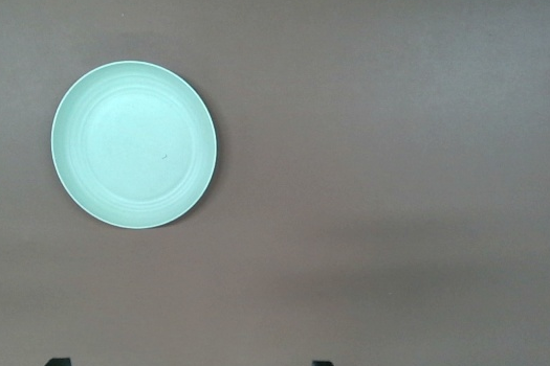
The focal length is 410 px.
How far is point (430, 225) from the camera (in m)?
0.587
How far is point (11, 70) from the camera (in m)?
0.558
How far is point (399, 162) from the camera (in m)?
0.571
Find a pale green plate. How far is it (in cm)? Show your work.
Location: (134, 146)
Opposite edges: (74, 84), (194, 204)
Size in the image = sqrt((194 - 74)^2 + (204 - 84)^2) = 170 px
True size ≈ 22.7 cm
Depth = focal length * true size / size in the image = 410 * 22.7 / 170 = 54.7 cm
